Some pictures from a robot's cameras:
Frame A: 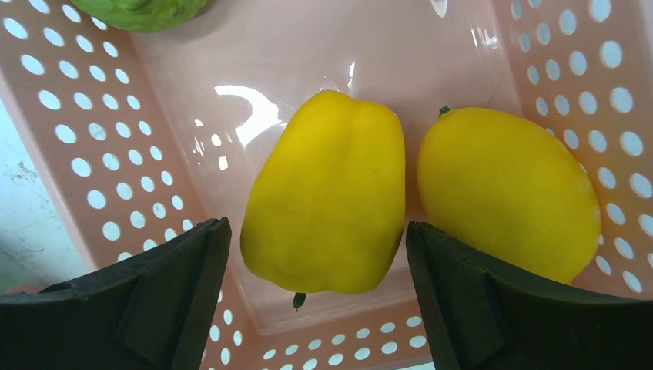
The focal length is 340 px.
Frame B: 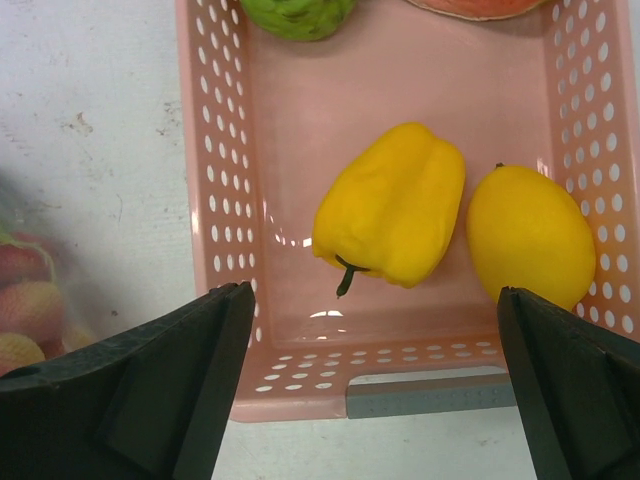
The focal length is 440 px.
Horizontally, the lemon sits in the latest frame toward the right.
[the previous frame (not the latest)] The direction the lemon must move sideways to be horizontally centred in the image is left.
